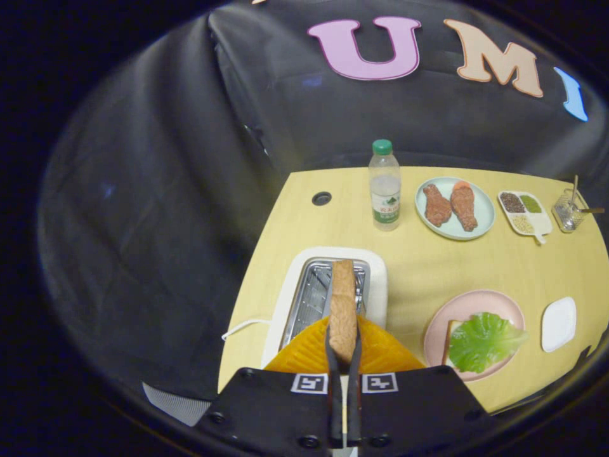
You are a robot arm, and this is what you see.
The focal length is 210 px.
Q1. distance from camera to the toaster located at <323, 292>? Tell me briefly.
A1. I'd estimate 26.6 centimetres.

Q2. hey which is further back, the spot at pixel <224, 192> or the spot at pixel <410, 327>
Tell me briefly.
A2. the spot at pixel <224, 192>

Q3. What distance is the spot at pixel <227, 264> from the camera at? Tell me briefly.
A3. Roughly 68.7 centimetres.

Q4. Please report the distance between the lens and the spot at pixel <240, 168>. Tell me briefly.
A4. Maybe 69.2 centimetres.

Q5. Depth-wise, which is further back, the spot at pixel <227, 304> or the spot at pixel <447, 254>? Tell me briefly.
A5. I'd go with the spot at pixel <227, 304>.

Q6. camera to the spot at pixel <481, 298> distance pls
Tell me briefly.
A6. It's about 24.9 centimetres away.

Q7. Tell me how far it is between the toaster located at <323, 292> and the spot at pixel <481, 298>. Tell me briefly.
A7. Roughly 29.0 centimetres.

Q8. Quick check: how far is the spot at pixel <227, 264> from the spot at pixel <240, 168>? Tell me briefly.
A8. The distance is about 38.4 centimetres.

